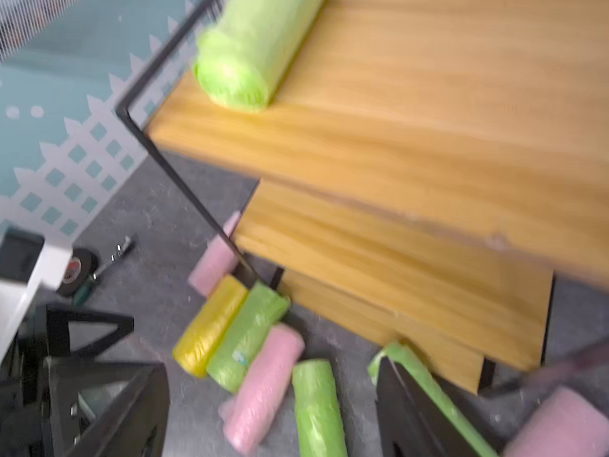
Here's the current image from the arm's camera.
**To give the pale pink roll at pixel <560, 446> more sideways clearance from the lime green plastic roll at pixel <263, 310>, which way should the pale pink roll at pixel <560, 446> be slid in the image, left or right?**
right

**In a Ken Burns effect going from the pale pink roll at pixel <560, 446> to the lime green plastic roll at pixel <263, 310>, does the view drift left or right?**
left

